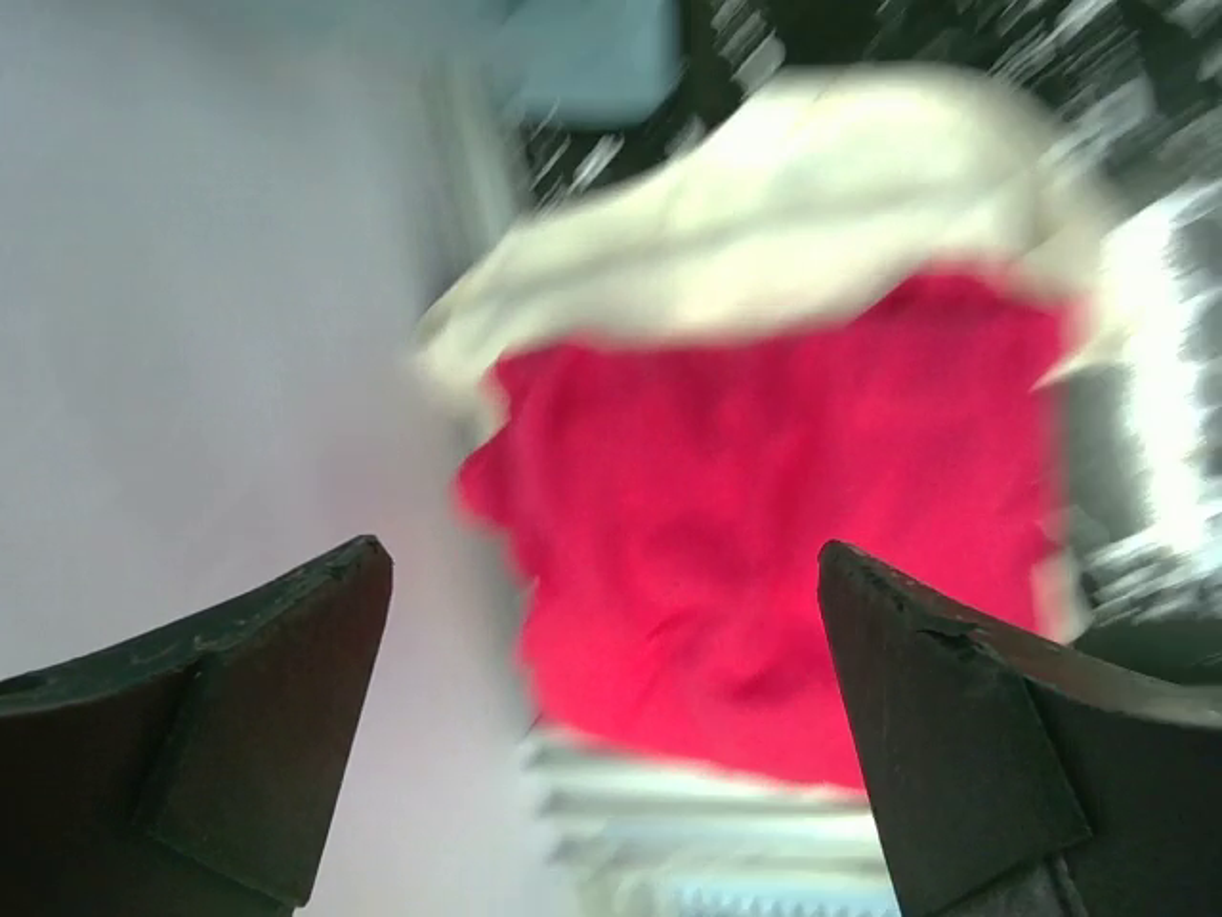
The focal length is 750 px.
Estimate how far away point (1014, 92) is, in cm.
26.5
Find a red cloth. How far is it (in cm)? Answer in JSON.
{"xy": [669, 488], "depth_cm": 28.7}
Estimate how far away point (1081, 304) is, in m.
0.258
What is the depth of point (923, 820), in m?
0.101
